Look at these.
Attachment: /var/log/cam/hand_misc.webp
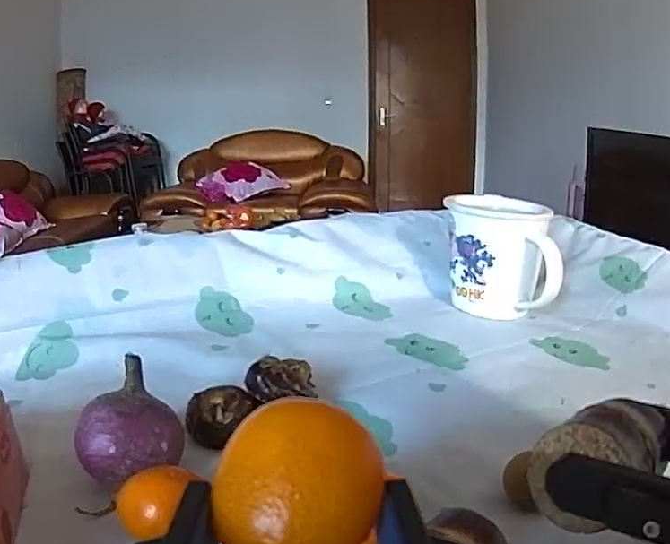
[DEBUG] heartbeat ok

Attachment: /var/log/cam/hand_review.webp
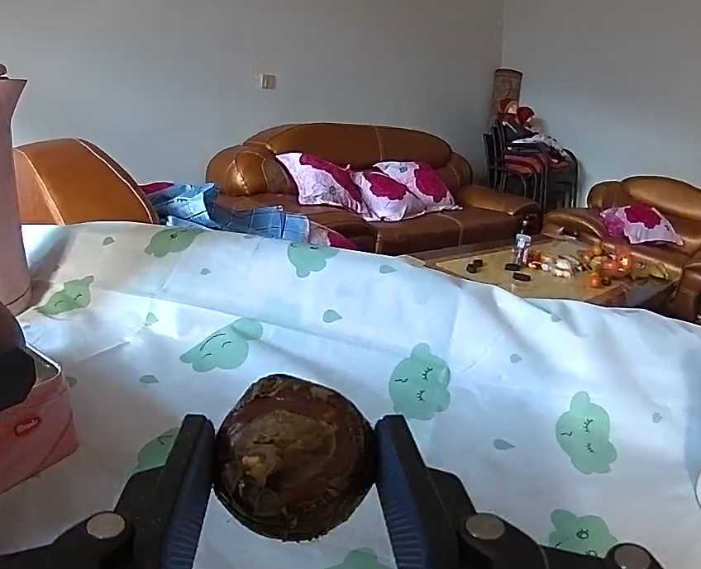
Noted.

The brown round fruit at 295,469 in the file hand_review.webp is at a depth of 0.3 ft.
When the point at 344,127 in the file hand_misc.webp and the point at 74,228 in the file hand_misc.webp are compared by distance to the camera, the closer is the point at 74,228 in the file hand_misc.webp.
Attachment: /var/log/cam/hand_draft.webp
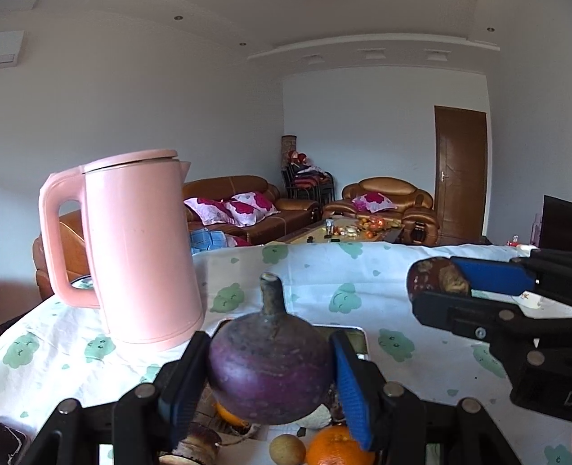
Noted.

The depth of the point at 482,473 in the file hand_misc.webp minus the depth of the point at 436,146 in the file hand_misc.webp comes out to -13.6 ft.
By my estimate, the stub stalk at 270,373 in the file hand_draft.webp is 0.3 ft from the camera.
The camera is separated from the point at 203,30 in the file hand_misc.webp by 13.5 ft.
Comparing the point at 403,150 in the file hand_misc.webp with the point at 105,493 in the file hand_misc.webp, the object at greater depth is the point at 403,150 in the file hand_misc.webp.
